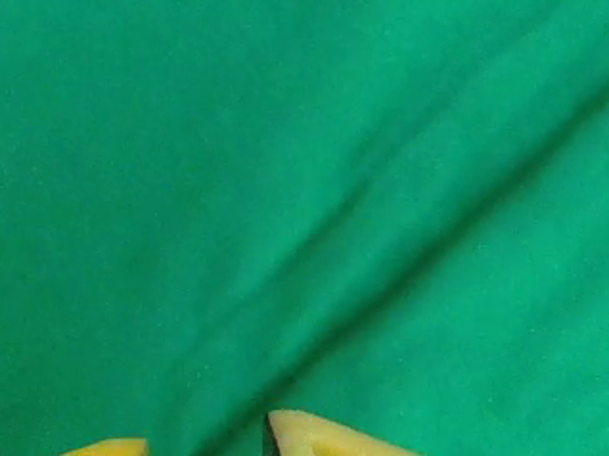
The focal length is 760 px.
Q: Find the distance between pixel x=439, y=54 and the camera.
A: 14.1 centimetres or so.
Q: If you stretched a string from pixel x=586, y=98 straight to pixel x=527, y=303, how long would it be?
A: Just about 4.2 centimetres.
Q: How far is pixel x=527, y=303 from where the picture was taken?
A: Roughly 15.7 centimetres.
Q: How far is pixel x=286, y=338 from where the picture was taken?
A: Estimated at 14.5 centimetres.
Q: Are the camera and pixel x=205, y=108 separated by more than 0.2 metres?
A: no
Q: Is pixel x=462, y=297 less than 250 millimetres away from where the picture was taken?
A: yes
